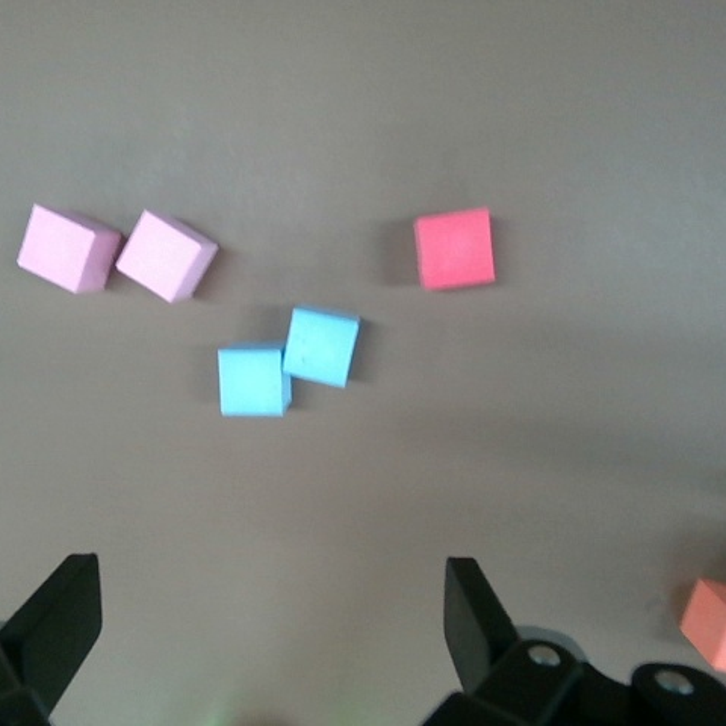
[request] What left/right and up/down correction puts the light blue foam cube located at (322, 336) dead ahead of the jaws? I need it in mm. No need to be exact. Use signs: + is right and up.
[reply] +22, +59
[request] To reach the red block located at (452, 241), how far do I go left or right, up or down, forward or back? I need it in mm. No need to be exact. Positive means right and up and forward.
[reply] +134, +142, +356
[request] How far left or right, up or down, and forward or back must the fingertips move to reach the pink block located at (168, 256)? I need it in mm. No need to be exact. Positive means right and up and forward.
[reply] -119, +133, +384
[request] How much reach is still needed along the approach axis to get level with the light blue foam cube located at (322, 336)? I need it in mm. No need to be exact.
[reply] 380
